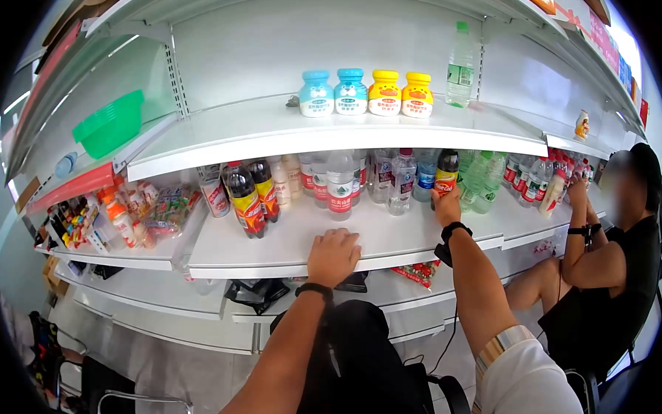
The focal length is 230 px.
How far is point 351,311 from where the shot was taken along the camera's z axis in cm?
51.4

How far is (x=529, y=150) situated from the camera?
1.101ft

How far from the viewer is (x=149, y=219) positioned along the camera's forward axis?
1.710 ft

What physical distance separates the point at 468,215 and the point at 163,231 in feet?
3.03

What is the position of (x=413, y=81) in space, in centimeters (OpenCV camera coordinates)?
(14.0, -21.4, 32.6)

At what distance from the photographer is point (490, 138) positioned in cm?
32.8

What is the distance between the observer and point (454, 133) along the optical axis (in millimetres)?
335

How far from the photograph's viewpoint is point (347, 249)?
1.652 feet

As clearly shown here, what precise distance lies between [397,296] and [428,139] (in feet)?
1.90

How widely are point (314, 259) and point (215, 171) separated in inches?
15.30

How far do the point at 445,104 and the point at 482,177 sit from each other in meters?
0.23

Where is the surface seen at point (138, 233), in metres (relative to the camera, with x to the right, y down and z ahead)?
(-0.549, 0.074, 0.470)

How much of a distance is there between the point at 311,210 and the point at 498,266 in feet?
2.88

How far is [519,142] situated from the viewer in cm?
32.9

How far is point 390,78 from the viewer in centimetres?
32.4

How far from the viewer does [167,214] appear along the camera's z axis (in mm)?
540

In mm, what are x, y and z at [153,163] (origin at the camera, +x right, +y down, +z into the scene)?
(-373, -93, 363)
